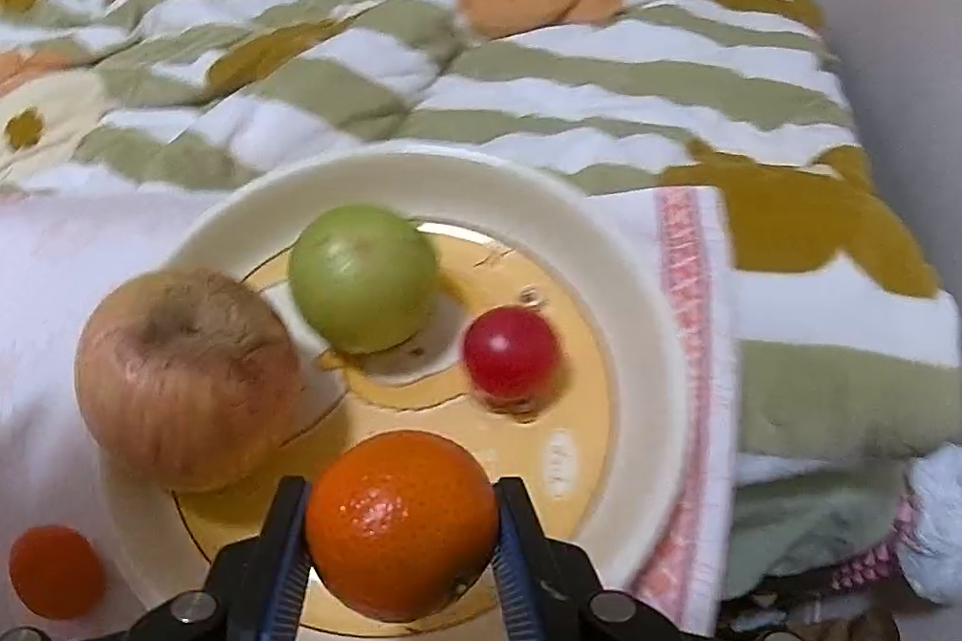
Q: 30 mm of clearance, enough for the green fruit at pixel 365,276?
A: no
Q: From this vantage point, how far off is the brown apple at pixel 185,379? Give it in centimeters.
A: 14.7 cm
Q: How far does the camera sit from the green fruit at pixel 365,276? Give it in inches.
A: 7.1 in
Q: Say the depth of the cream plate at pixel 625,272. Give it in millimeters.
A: 186 mm
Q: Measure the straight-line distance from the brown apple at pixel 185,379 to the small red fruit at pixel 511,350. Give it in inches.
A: 3.8 in
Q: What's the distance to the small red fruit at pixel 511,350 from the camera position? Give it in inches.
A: 7.1 in
